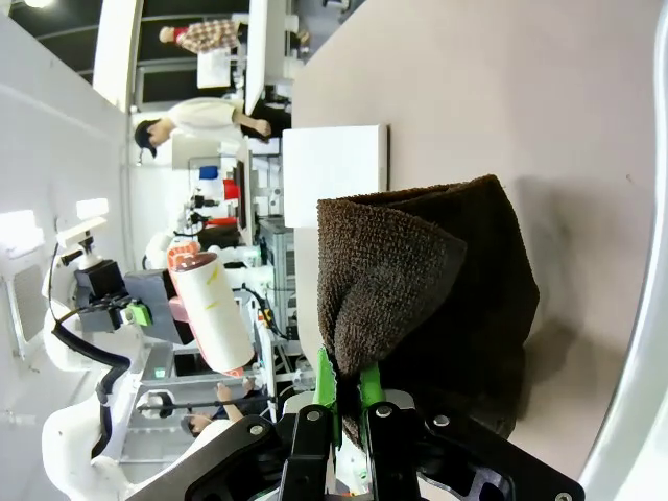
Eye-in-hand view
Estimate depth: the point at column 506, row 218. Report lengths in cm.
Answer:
16.0
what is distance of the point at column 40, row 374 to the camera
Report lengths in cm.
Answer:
213.4
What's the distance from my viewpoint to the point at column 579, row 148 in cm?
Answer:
15.6
